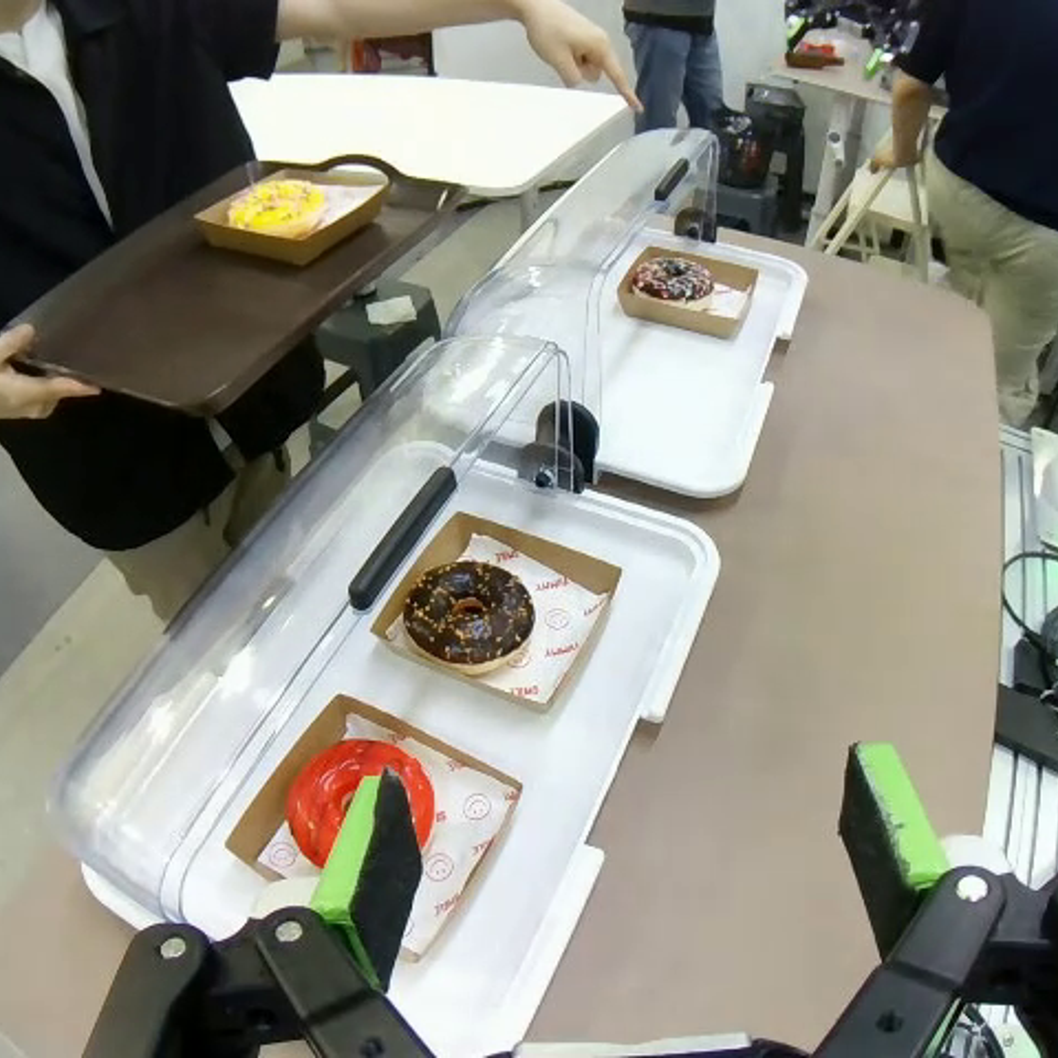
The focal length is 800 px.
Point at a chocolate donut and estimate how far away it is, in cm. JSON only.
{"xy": [466, 611], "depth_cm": 56.2}
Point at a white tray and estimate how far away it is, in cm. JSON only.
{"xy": [472, 997], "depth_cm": 40.5}
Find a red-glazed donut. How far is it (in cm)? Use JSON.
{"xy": [320, 794], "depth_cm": 46.2}
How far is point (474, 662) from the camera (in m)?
0.536
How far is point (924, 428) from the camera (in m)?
0.770
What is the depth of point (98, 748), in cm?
33.2
